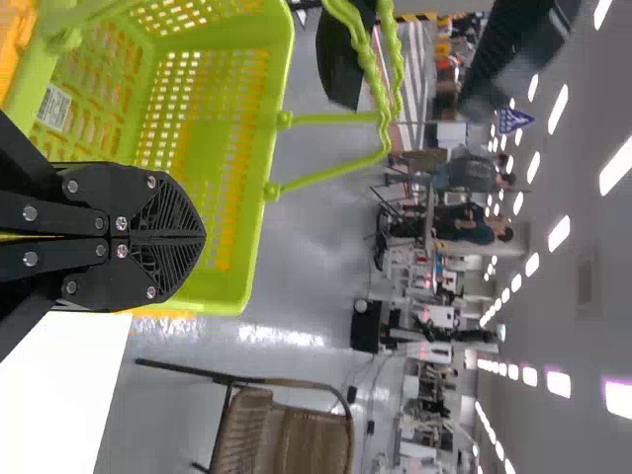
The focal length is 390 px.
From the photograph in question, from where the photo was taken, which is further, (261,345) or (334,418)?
(261,345)

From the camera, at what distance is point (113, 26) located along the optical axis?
0.436 metres

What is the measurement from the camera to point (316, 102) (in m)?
3.098

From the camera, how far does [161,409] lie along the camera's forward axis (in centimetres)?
160.2

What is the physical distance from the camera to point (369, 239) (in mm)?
4936

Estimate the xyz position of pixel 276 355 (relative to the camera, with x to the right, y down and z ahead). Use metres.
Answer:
(-0.263, 0.788, 2.598)

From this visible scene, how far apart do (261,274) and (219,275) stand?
6.465 feet

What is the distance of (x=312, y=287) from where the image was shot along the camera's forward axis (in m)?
3.169

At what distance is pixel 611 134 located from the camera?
171.84 inches

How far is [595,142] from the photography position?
15.629ft

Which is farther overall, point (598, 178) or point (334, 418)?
point (598, 178)

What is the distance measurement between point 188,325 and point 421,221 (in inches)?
175.20

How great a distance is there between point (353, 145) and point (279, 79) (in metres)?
3.813

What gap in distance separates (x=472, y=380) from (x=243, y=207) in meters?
8.926

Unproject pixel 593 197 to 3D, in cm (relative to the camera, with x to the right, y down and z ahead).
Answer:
(339.7, -49.1, 468.8)

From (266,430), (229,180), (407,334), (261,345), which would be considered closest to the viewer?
(229,180)

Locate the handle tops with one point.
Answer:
[373,74]

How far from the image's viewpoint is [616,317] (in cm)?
393.3
